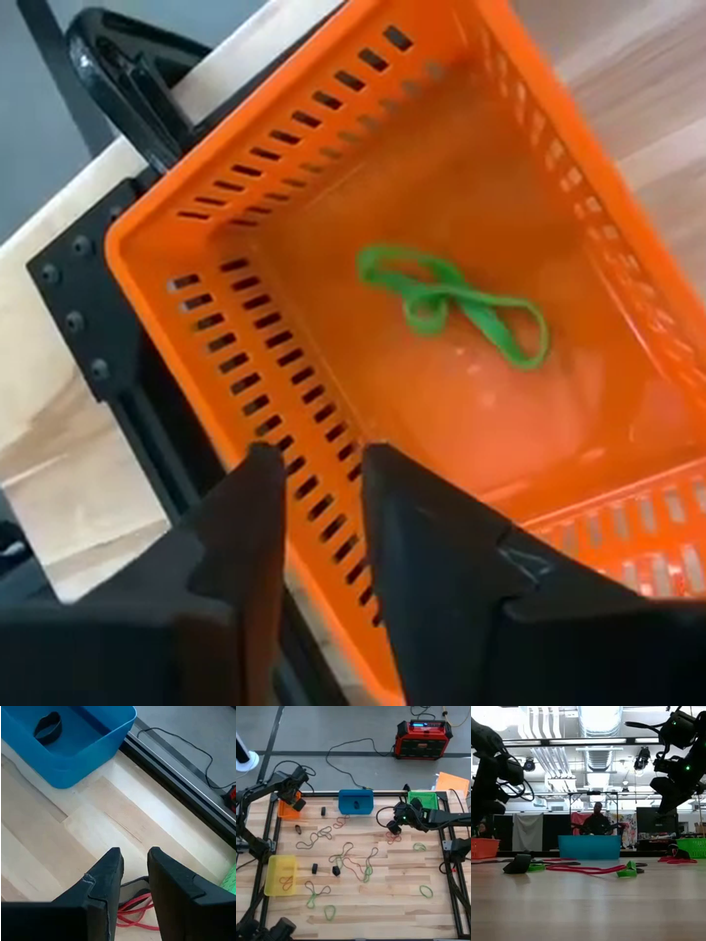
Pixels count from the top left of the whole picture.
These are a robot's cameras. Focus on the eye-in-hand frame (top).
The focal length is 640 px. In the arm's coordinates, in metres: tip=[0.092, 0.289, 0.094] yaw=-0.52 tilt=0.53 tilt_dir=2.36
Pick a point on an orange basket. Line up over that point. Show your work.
Orange basket: at (281, 336)
Where the gripper would land: (460, 361)
Offset right in the image ≈ -0.056 m
Offset up in the image ≈ 0.005 m
Image right, in the arm's axes = (cos(yaw), sin(yaw)) = (cos(-0.52), sin(-0.52)) = (0.868, -0.497)
Image up, in the arm's axes = (-sin(yaw), cos(yaw)) = (0.497, 0.868)
Move = offset right × image right + offset up × image up = -0.056 × (0.868, -0.497) + 0.005 × (0.497, 0.868) = (-0.046, 0.032) m
Goal = tip + move = (0.092, 0.289) + (-0.046, 0.032) = (0.046, 0.321) m
Distance to move = √((-0.046)² + 0.032²) = 0.056 m
Lined up to begin with (within 0.02 m)? 0.056 ≥ 0.02, so no
